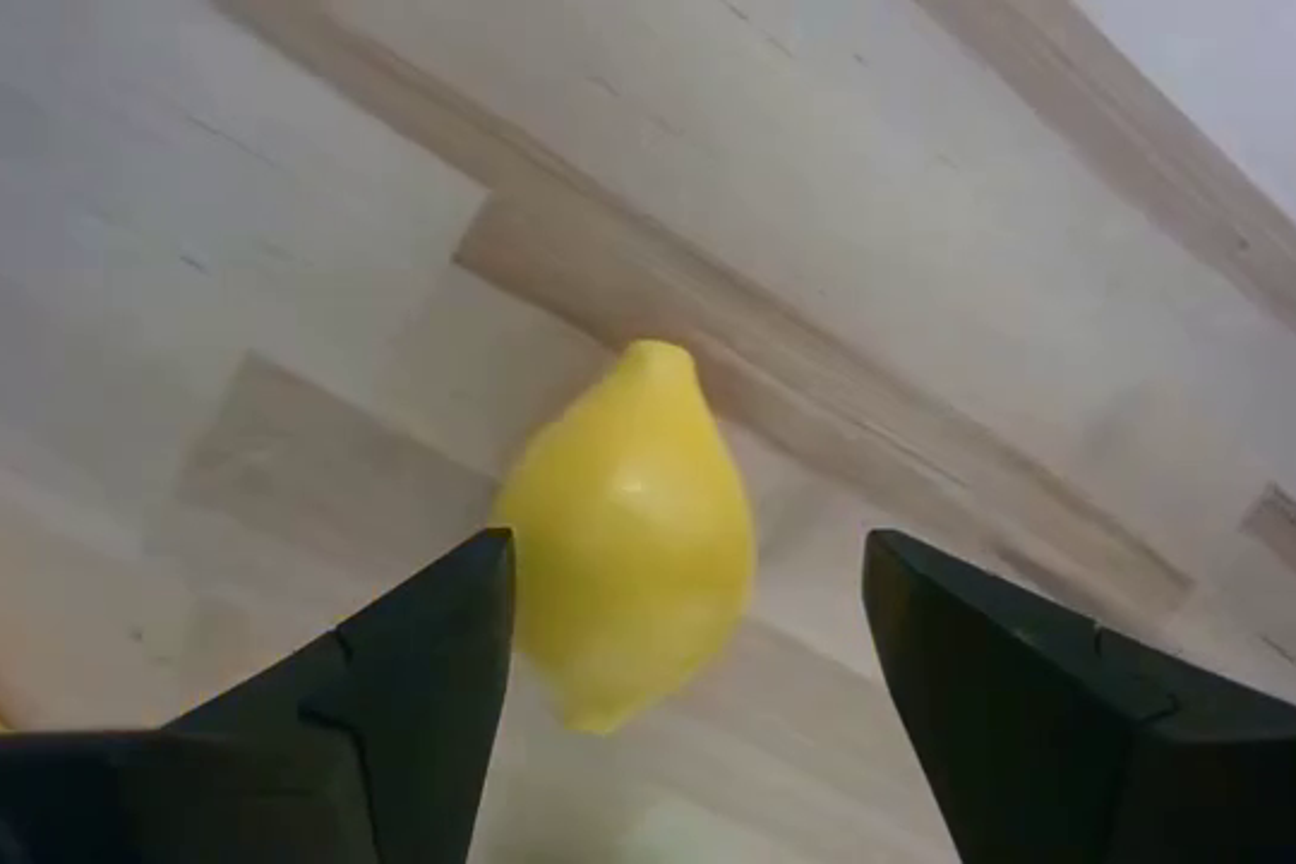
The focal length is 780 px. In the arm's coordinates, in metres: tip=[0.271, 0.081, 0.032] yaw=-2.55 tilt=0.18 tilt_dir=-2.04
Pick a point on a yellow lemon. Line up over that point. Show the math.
Yellow lemon: at (622, 534)
Where the gripper would land: (679, 506)
Gap right in the image: about -0.009 m
Gap up in the image: about -0.003 m
Image right, in the arm's axes = (cos(yaw), sin(yaw)) = (cos(-2.55), sin(-2.55)) = (-0.830, -0.558)
Image up, in the arm's axes = (-sin(yaw), cos(yaw)) = (0.558, -0.830)
Move = gap right * image right + gap up * image up = -0.009 * (-0.830, -0.558) + (-0.003) * (0.558, -0.830) = (0.006, 0.008) m
New position = tip + move = (0.271, 0.081) + (0.006, 0.008) = (0.277, 0.089) m
Distance to move = sqrt(0.006^2 + 0.008^2) = 0.010 m
Lined up to begin with (within 0.02 m)? 0.010 < 0.02, so yes
